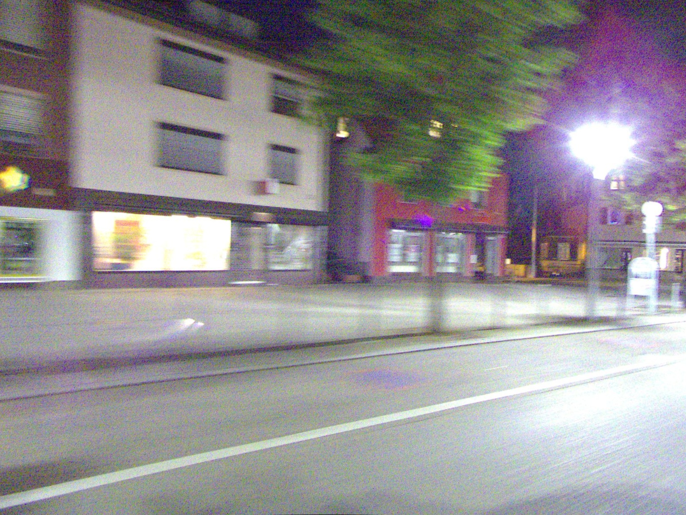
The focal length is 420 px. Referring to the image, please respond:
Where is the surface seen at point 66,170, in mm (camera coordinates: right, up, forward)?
(-8557, 2597, 12776)

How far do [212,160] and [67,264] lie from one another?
19.6 feet

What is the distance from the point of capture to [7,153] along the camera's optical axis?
38.8 feet

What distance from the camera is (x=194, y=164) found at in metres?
15.4

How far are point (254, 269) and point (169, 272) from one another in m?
3.41

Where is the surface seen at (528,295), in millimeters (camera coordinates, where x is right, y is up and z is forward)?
(7793, -1515, 18012)

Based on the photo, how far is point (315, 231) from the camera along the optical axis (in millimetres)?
18919

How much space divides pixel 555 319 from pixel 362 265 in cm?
1152

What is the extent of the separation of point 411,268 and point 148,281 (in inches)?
516

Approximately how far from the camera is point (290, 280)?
1822cm

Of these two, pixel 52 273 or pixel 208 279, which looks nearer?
pixel 52 273

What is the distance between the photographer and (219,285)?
15.6 metres

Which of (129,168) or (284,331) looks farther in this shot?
(129,168)

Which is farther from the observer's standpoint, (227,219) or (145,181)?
(227,219)

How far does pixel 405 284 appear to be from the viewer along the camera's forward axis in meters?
19.8

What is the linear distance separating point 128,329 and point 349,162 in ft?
18.0

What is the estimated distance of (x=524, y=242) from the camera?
48.9 metres

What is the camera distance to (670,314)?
482 inches

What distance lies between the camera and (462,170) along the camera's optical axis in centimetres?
789

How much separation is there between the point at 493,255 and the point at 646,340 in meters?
16.4

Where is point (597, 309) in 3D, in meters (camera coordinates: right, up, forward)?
(7.82, -1.52, 13.23)

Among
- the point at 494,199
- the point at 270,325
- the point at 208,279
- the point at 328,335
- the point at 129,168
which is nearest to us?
the point at 328,335

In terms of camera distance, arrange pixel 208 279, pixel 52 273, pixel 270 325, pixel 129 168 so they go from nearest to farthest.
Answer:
pixel 270 325
pixel 52 273
pixel 129 168
pixel 208 279
